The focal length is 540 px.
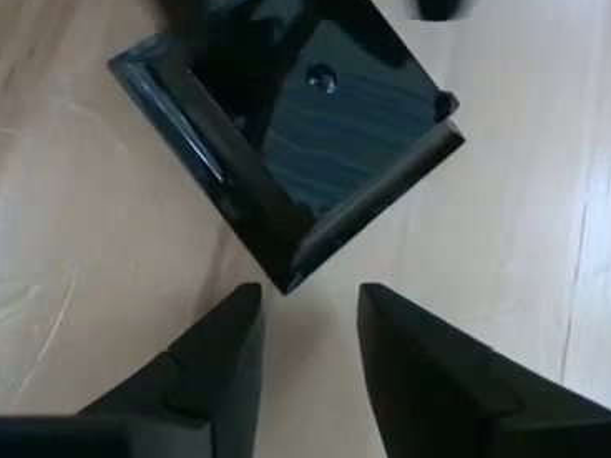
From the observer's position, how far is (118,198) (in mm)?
107

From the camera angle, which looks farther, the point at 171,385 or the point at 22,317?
the point at 22,317

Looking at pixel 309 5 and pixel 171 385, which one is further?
pixel 309 5

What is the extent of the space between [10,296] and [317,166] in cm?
6.6

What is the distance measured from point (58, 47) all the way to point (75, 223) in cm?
3.8

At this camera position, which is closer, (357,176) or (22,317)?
(22,317)

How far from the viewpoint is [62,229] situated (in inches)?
4.01

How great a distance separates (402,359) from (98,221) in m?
0.06

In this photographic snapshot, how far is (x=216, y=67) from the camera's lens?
0.11 m

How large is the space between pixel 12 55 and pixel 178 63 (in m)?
0.03

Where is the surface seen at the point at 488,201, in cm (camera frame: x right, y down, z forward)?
(4.5, -0.7, 13.8)

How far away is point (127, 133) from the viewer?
0.359 feet

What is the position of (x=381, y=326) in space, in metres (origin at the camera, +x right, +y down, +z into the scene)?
(0.012, 0.016, 0.092)

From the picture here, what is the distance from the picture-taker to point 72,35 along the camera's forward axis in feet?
0.36

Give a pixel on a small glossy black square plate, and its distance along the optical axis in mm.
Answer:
(291, 110), 115 mm

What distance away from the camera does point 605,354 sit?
5.60 inches

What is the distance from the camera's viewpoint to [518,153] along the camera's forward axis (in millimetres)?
144

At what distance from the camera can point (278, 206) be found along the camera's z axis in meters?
0.11
